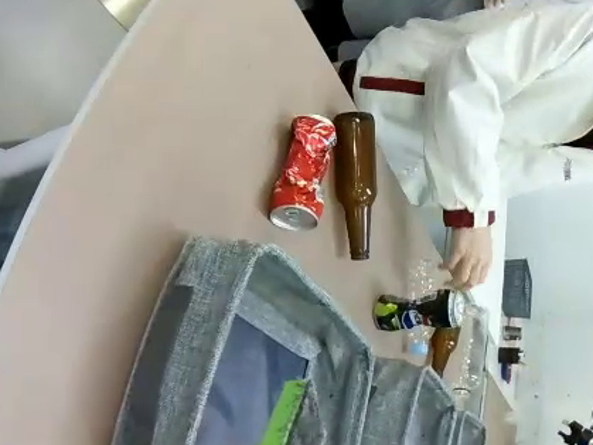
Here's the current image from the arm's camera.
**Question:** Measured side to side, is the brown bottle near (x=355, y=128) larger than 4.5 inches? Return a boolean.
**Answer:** False

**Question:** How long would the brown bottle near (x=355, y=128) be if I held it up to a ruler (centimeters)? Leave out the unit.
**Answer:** 19.3

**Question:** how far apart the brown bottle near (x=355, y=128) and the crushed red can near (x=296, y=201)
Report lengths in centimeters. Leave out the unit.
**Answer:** 17.8

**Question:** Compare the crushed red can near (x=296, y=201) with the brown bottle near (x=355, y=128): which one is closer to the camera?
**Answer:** crushed red can

